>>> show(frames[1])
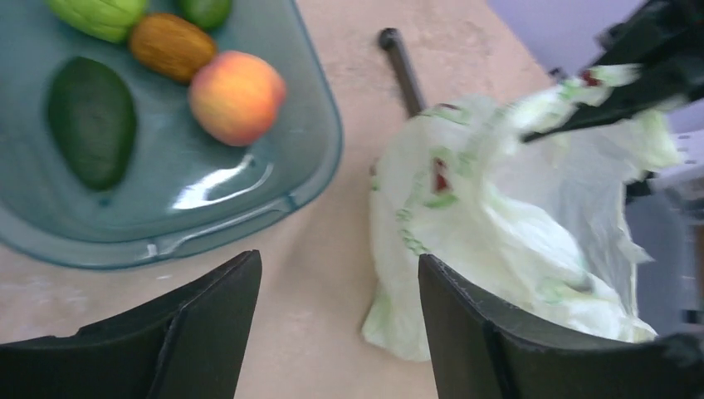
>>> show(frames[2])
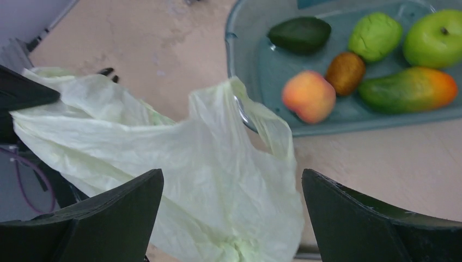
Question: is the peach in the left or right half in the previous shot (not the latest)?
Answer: Left

